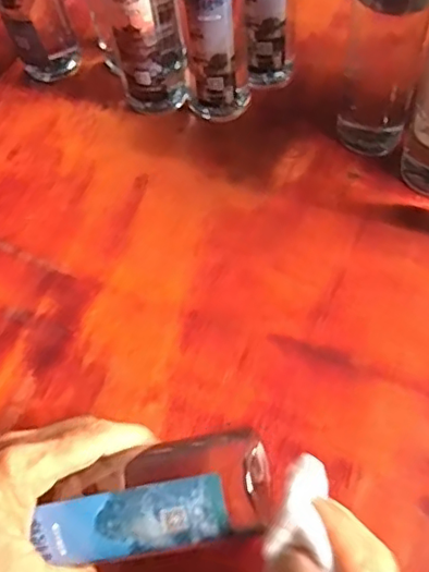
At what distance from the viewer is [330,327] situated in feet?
1.409

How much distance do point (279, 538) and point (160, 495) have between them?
0.061 m

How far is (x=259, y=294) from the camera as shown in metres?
0.447

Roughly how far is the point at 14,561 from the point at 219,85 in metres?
0.369

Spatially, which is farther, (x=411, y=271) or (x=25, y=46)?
(x=25, y=46)

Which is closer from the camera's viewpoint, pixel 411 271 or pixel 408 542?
pixel 408 542

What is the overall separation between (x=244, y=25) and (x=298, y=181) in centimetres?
13.0

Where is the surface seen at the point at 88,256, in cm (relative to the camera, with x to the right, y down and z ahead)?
(-9.4, -2.2, 47.7)

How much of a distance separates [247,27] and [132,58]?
9.4cm

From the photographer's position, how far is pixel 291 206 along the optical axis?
0.484m

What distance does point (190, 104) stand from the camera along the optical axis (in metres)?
0.549

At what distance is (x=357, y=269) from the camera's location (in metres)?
0.449

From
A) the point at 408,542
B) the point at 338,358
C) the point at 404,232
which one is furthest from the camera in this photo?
the point at 404,232

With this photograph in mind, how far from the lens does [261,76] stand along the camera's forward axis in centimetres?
55.1

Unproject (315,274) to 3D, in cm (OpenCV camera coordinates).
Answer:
(7.3, -0.9, 45.1)

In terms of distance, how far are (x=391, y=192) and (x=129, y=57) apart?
23.0 centimetres

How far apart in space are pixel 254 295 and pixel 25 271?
6.75 inches

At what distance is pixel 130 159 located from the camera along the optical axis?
20.64 inches

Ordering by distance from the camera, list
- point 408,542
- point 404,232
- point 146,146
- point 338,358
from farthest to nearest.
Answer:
point 146,146
point 404,232
point 338,358
point 408,542

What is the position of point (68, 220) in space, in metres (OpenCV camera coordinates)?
(-0.114, -0.051, 0.496)

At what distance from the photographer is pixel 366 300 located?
0.435 meters

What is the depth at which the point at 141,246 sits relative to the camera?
18.75 inches

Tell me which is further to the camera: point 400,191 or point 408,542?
point 400,191
